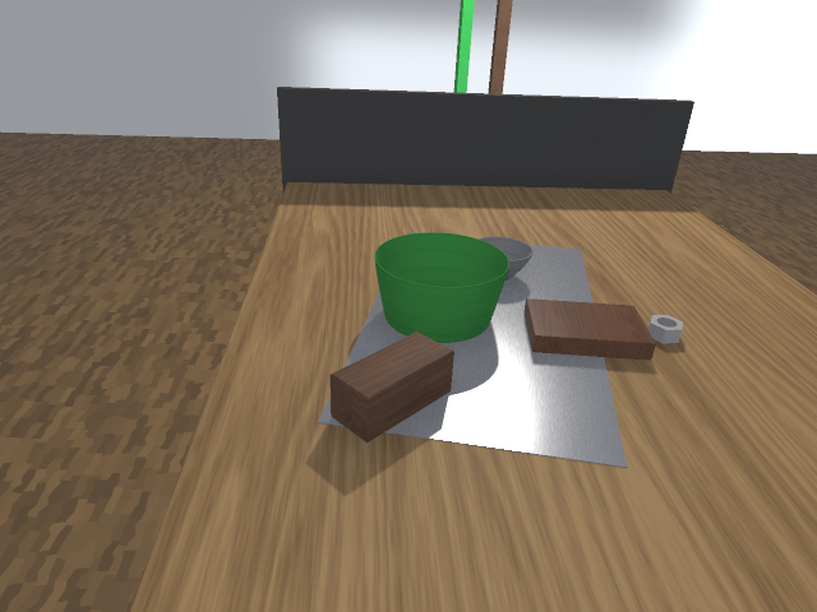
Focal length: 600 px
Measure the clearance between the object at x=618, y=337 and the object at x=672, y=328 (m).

About 0.012 metres

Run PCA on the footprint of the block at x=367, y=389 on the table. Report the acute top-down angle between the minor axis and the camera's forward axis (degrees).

About 46°

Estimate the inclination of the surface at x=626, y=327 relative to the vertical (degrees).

About 90°

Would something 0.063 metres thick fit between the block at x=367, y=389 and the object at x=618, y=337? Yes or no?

Yes

